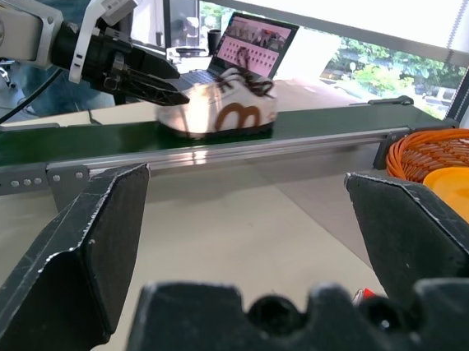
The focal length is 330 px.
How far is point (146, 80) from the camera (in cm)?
34.2
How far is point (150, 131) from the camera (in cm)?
37.7
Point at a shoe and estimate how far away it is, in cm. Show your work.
Position in the image: (235, 105)
Endpoints: (158, 108), (276, 98)
Apparent size = √((276 − 158)² + (108 − 98)²) = 118 px
True size ≈ 14.2 cm
Distance = focal length × true size / apparent size = 330 × 14.2 / 118 = 39.7 cm
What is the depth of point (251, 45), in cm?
100.3
